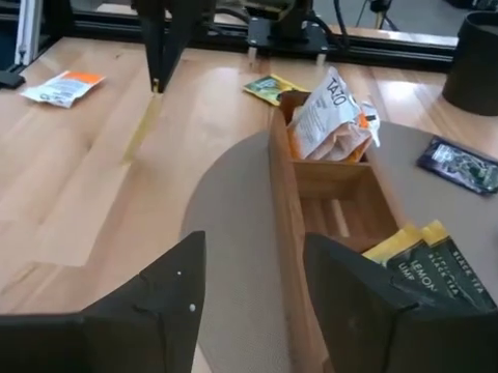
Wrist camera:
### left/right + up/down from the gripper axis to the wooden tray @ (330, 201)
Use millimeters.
Move the gripper 77 millimeters right and 57 millimeters down.

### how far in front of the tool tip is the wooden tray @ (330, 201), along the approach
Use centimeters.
Approximately 17.1 centimeters.

